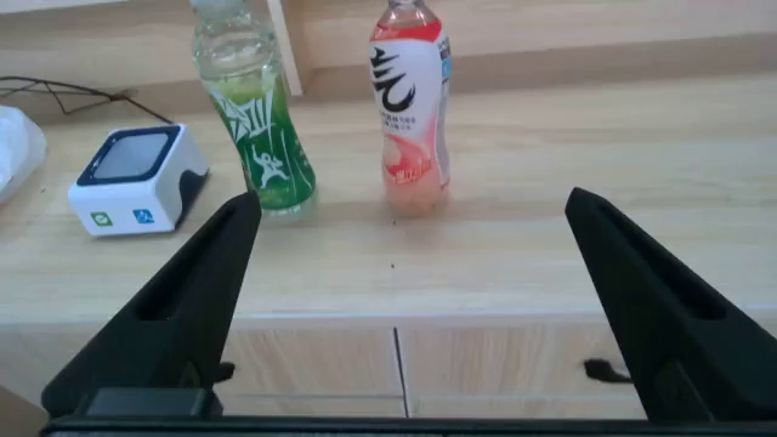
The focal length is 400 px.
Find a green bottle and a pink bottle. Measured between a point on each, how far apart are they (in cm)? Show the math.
Green bottle: pixel (253, 121), depth ≈ 32.8 cm
Pink bottle: pixel (410, 115), depth ≈ 31.5 cm
Offset across the image ≈ 13.0 cm
Depth offset = 32.8 − 31.5 = 1.3 cm
Total distance = √(offset across the image² + depth offset²) = √(13.0² + 1.3²) = 13.1 cm
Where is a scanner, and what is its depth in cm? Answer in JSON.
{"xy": [131, 180], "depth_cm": 39.1}
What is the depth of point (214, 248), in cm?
9.6
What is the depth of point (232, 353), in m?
0.37
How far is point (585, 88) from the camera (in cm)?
54.9
